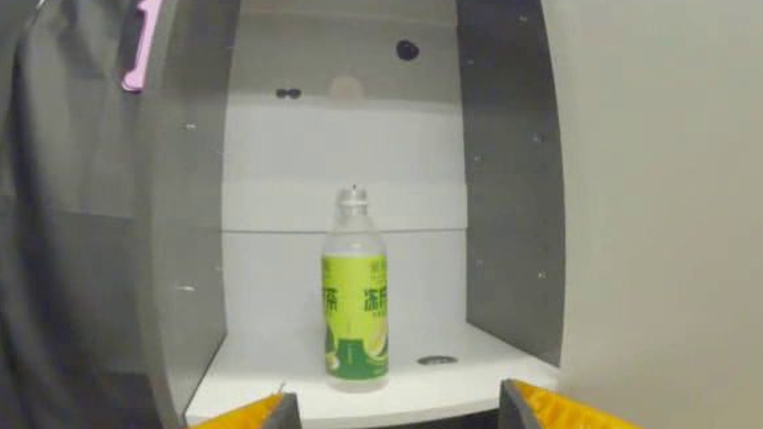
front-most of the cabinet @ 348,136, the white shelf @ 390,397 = The white shelf
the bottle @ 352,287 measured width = 60 mm
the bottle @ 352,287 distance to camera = 368 mm
